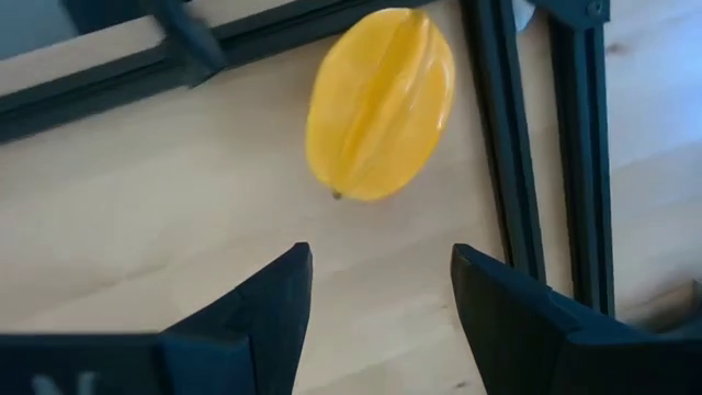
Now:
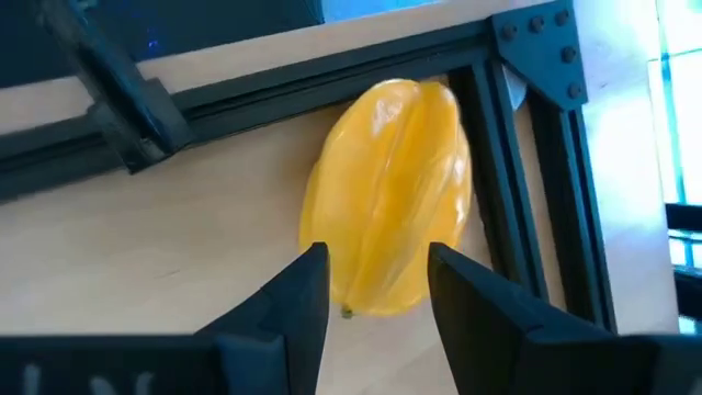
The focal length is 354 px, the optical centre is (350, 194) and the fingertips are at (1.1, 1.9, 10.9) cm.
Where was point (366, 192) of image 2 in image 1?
[350, 105]
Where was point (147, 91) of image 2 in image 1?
[194, 27]
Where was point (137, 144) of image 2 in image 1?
[189, 68]
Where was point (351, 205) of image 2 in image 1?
[338, 112]
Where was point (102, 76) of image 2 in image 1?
[163, 19]
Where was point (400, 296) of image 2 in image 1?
[383, 180]
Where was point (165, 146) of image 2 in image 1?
[207, 69]
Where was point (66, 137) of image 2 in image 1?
[143, 64]
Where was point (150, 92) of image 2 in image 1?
[196, 28]
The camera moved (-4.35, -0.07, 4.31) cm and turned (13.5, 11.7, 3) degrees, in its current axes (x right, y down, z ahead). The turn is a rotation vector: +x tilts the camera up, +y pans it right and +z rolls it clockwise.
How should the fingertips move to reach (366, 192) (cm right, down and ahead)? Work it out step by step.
Match in image 1: (350, 105)
Lens distortion: small
Without the rotation = (350, 105) rotated by (-13.5, -11.7, -3) degrees = (275, 191)
Shift in x = 275 − 366 = -91 px
Pixels from centre = 275 − 350 = -75 px
Depth = (focal length × move right − pixels from centre × move ahead) ÷ shift = (354 × (-4.35) − (-75) × 4.31) ÷ (-91) = (-1539.9 − (-323.25)) ÷ (-91) = -1216.65 ÷ (-91) = 13.4 cm
Right of the camera = (x − centre x) × depth ÷ focal length = (366 − 350) × 13.4 ÷ 354 = 0.6 cm
Down from the camera = (y − centre y) × depth ÷ focal length = (192 − 194) × 13.4 ÷ 354 = -0.1 cm
Offset = (right, down, depth) − fingertips = (0.6, -0.1, 13.4) − (1.1, 1.9, 10.9) = (-0.5, -2.0, 2.5) cm
Between the fingers? no
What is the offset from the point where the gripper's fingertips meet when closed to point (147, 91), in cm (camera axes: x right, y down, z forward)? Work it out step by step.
Match in image 1: (194, 27)
Lens distortion: small
Without the rotation = (194, 27) rotated by (-13.5, -11.7, -3) degrees = (108, 118)
Shift in x = 108 − 147 = -39 px
Pixels from centre = 108 − 350 = -242 px
Depth = (focal length × move right − pixels from centre × move ahead) ÷ shift = (354 × (-4.35) − (-242) × 4.31) ÷ (-39) = (-1539.9 − (-1043.02)) ÷ (-39) = -496.88 ÷ (-39) = 12.7 cm
Right of the camera = (x − centre x) × depth ÷ focal length = (147 − 350) × 12.7 ÷ 354 = -7.3 cm
Down from the camera = (y − centre y) × depth ÷ focal length = (91 − 194) × 12.7 ÷ 354 = -3.7 cm
Offset = (right, down, depth) − fingertips = (-7.3, -3.7, 12.7) − (1.1, 1.9, 10.9) = (-8.4, -5.6, 1.8) cm
Between the fingers? no
